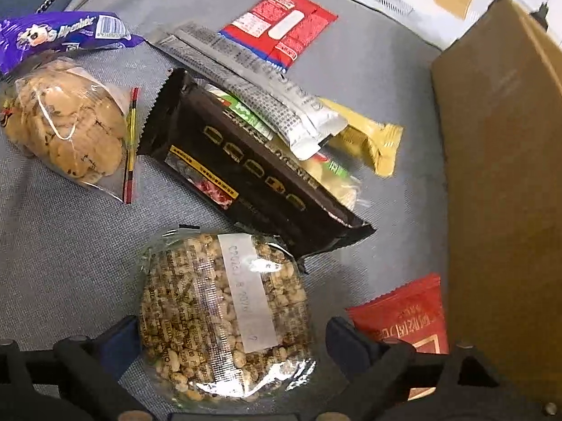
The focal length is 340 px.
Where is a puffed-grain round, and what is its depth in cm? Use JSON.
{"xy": [225, 317], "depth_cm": 13.0}
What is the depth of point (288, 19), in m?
0.24
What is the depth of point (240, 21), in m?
0.23
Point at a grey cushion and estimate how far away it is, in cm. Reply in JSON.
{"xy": [33, 256], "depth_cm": 15.4}
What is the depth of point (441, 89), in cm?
26.1
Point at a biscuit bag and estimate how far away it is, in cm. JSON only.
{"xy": [64, 120], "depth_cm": 14.4}
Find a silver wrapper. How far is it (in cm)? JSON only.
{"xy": [259, 84], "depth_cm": 18.0}
